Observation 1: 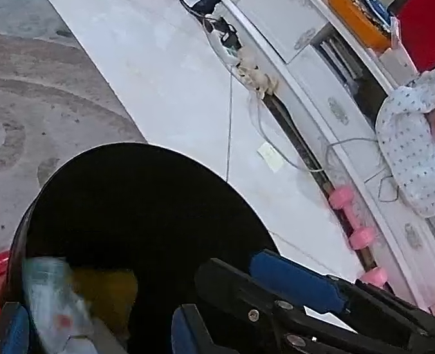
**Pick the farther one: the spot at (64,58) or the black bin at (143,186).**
the spot at (64,58)

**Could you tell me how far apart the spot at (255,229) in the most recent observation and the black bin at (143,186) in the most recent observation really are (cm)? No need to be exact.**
9 cm

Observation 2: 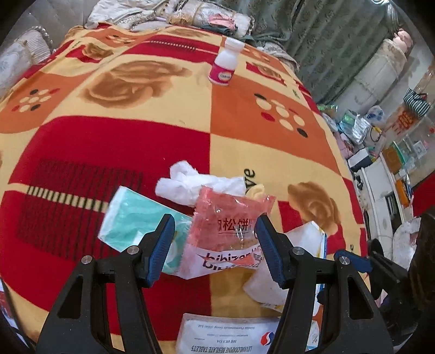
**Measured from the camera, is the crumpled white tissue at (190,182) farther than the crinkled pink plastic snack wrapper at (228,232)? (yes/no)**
yes

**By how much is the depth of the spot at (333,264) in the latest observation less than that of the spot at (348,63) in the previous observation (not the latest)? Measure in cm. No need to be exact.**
140 cm

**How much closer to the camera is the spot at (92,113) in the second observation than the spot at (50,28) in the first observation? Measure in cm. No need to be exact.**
87 cm

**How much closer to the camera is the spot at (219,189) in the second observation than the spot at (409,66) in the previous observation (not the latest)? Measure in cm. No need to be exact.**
114 cm

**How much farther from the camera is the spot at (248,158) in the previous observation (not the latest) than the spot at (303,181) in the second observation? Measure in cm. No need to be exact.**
104 cm

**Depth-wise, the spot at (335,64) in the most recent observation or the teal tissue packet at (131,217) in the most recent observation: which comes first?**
the teal tissue packet at (131,217) in the most recent observation

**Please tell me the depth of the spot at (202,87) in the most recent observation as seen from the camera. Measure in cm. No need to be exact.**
29 cm

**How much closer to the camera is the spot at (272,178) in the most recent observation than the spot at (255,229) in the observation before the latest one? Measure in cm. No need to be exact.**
7 cm

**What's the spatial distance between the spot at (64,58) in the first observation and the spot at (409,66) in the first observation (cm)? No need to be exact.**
117 cm

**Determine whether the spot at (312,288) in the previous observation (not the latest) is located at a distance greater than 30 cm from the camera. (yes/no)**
no

